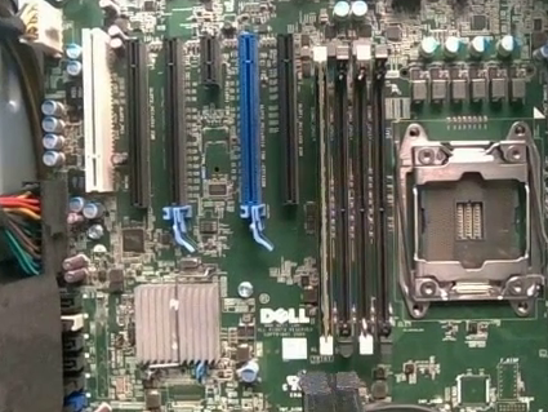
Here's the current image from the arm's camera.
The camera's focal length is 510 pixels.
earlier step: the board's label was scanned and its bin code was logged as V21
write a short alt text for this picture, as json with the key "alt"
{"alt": "a green dell computer board seen from above, with slots, a heatsink and a processor socket"}
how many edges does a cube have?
a cube has 12 edges.
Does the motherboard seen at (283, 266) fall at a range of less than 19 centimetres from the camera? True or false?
false
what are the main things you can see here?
a green circuit board with long expansion slots, memory slots, a processor socket, a finned heatsink, small round capacitors and some coloured wires.
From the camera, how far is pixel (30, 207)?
26.5 centimetres
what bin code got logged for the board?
the bin code was V21
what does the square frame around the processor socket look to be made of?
it looks like it's made of shiny metal.
